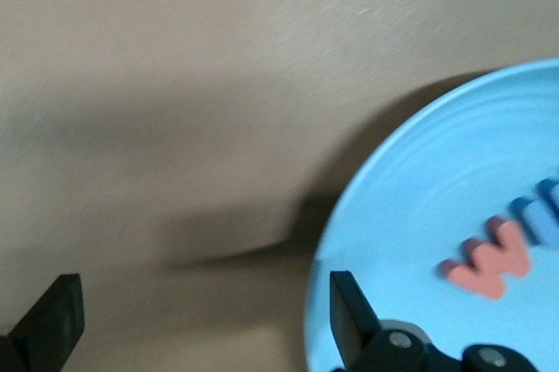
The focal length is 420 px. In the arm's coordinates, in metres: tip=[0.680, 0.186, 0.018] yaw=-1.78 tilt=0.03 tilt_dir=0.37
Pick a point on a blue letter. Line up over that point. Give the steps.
Blue letter: pixel (554, 215)
Going straight down, the gripper lands at: (210, 256)
Offset right in the picture ≈ 0.146 m
Offset up in the picture ≈ 0.018 m
Picture right, in the arm's axes = (cos(yaw), sin(yaw)) = (cos(-1.78), sin(-1.78)) = (-0.208, -0.978)
Picture up, in the arm's axes = (-sin(yaw), cos(yaw)) = (0.978, -0.208)
Move = offset right × picture right + offset up × picture up = 0.146 × (-0.208, -0.978) + 0.018 × (0.978, -0.208) = (-0.013, -0.147) m
New position = tip + move = (0.680, 0.186) + (-0.013, -0.147) = (0.667, 0.039) m
Length of the move = √((-0.013)² + (-0.147)²) = 0.148 m
Already lined up (within 0.02 m)? 0.148 ≥ 0.02, so no
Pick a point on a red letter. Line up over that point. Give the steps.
Red letter: pixel (487, 265)
Going straight down, the gripper lands at: (210, 256)
Offset right in the picture ≈ 0.117 m
Offset up in the picture ≈ -0.002 m
Picture right, in the arm's axes = (cos(yaw), sin(yaw)) = (cos(-1.78), sin(-1.78)) = (-0.208, -0.978)
Picture up, in the arm's axes = (-sin(yaw), cos(yaw)) = (0.978, -0.208)
Move = offset right × picture right + offset up × picture up = 0.117 × (-0.208, -0.978) + (-0.002) × (0.978, -0.208) = (-0.026, -0.114) m
New position = tip + move = (0.680, 0.186) + (-0.026, -0.114) = (0.654, 0.072) m
Length of the move = √((-0.026)² + (-0.114)²) = 0.117 m
Already lined up (within 0.02 m)? 0.117 ≥ 0.02, so no
